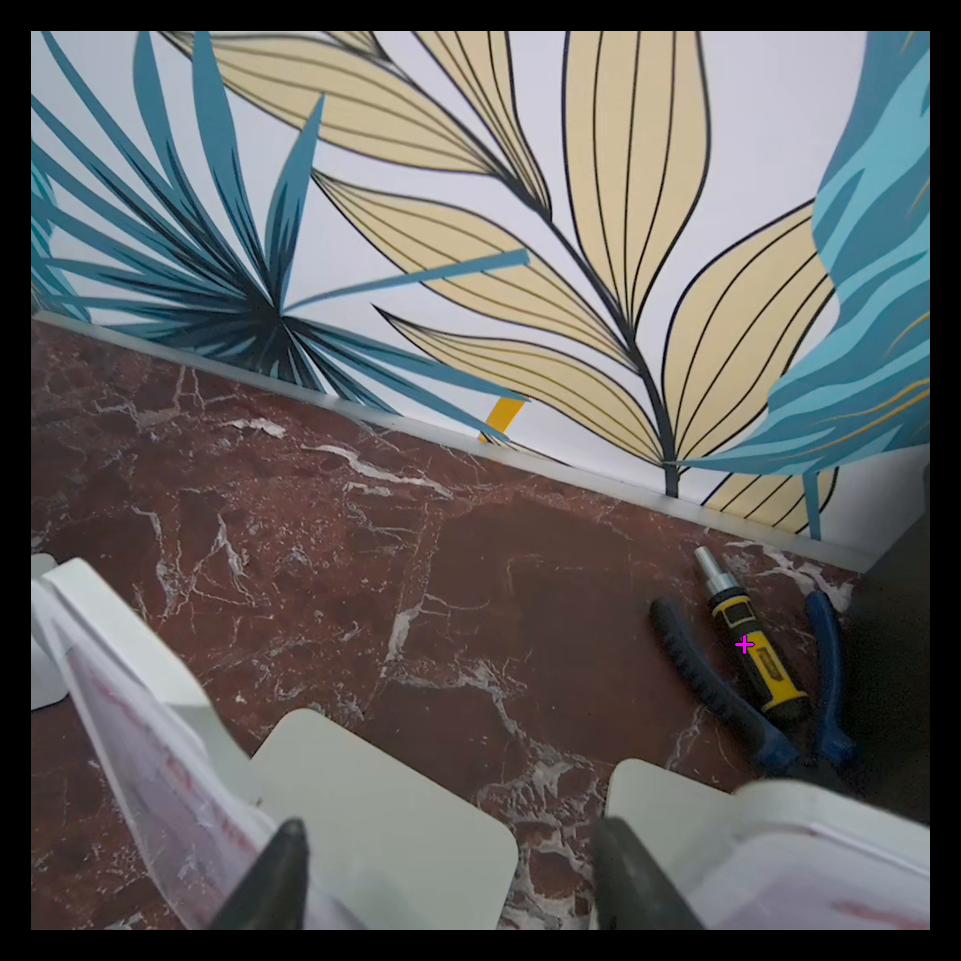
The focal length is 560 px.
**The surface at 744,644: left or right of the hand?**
The lateral correction needed for the surface at 744,644 is to the right.

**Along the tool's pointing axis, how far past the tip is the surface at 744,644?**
Projected onto the approach axis, the distance from the fingertips to the surface at 744,644 comes to 22.1cm.

